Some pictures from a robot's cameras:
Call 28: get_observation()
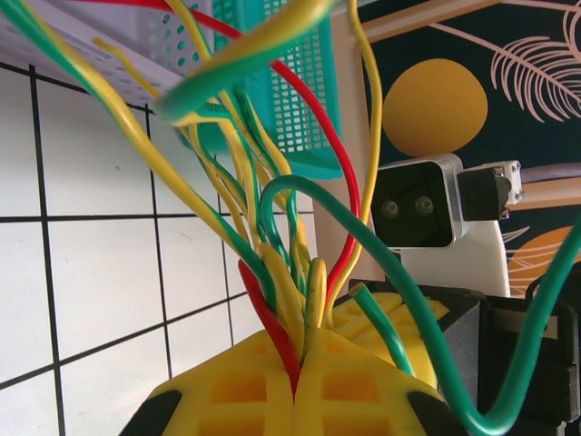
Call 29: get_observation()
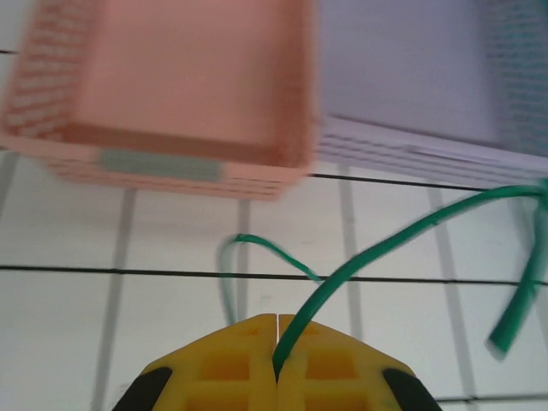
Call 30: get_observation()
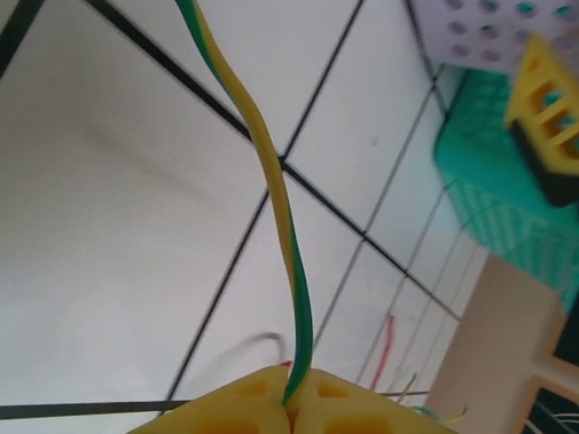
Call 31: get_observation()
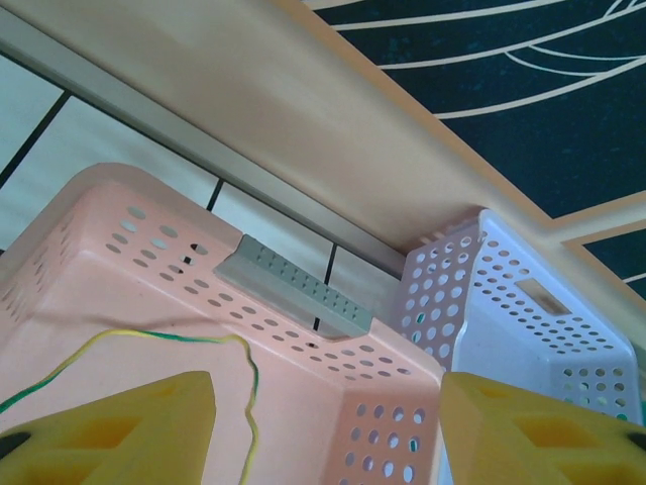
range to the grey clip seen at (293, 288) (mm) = 186
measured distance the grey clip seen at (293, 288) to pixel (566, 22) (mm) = 173
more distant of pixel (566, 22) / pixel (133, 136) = pixel (133, 136)
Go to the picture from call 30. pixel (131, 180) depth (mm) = 123
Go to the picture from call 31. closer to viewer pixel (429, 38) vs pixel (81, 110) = pixel (429, 38)
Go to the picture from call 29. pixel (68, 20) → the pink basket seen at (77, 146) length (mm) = 161
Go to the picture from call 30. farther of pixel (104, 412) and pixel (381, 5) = pixel (381, 5)
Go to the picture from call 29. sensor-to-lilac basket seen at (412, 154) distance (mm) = 303
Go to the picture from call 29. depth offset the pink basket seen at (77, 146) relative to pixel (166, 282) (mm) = -61
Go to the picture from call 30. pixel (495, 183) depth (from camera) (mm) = 273
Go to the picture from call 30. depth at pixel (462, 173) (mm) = 292
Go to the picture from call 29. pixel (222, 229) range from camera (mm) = 296
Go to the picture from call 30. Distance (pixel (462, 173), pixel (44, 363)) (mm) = 256
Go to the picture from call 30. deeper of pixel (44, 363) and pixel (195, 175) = pixel (195, 175)
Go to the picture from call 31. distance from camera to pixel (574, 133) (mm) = 228
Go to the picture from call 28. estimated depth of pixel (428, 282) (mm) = 179
